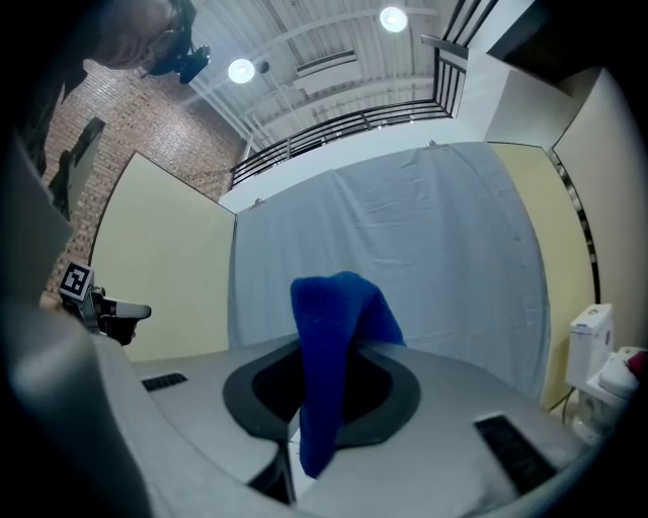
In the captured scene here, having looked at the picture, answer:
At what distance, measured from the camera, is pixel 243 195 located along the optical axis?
2040mm

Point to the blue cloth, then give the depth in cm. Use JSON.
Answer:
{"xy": [331, 333], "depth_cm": 8.1}

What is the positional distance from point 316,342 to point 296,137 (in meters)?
2.969

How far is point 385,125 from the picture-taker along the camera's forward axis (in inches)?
64.81

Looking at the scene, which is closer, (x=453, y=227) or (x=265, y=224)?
(x=453, y=227)

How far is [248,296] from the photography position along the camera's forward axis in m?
0.879

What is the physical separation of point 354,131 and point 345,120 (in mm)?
386

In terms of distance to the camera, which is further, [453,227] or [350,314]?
[453,227]

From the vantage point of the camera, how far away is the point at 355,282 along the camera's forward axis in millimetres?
96

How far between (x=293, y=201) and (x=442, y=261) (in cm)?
83.3

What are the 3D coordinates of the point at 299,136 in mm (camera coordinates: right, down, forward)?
(-431, -2024, 2156)

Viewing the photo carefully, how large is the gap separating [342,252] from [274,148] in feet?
8.756

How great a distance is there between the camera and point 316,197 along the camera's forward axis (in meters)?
0.818

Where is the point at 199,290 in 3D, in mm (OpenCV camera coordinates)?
(-770, 213, 776)

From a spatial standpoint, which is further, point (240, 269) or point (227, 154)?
point (227, 154)

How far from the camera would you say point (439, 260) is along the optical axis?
532 mm

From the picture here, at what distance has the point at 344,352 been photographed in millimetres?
82

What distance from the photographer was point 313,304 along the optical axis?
0.282 ft
